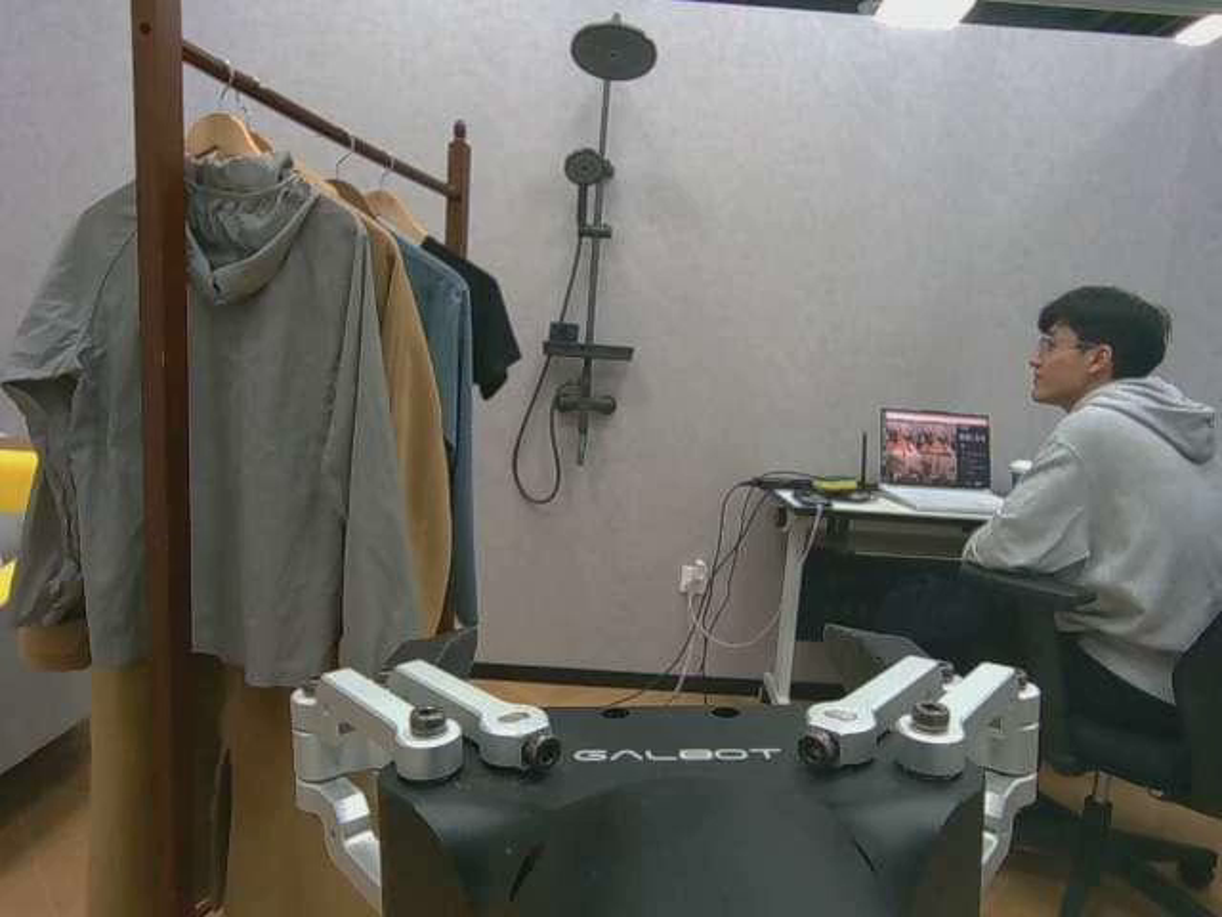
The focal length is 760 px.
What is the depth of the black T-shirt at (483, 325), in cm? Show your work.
Actual span ≈ 24.6 cm
Opposite edges: (456, 255), (505, 381)
Span in the image = √((505 - 456)² + (381 - 255)²) = 135 px
Distance = focal length × actual span / span in the image = 760 × 24.6 / 135 = 138.5 cm
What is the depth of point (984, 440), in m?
2.29
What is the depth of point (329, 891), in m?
1.11
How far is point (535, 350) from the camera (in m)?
2.41
